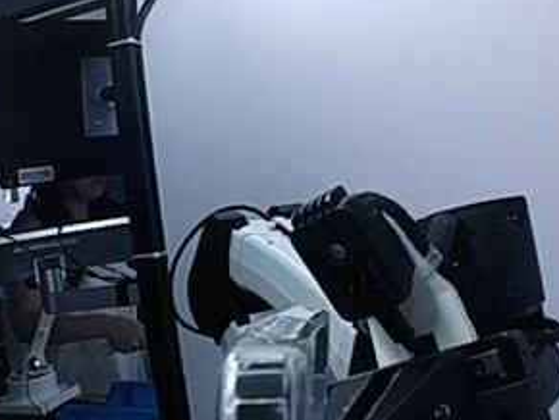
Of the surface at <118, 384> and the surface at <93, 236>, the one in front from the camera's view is the surface at <93, 236>.
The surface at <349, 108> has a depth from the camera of 706 millimeters.
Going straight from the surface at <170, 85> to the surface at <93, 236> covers 263 millimeters.
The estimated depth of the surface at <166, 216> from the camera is 775 millimeters.
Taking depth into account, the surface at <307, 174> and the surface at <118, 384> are 591 millimeters apart.
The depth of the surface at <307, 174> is 724 millimeters.
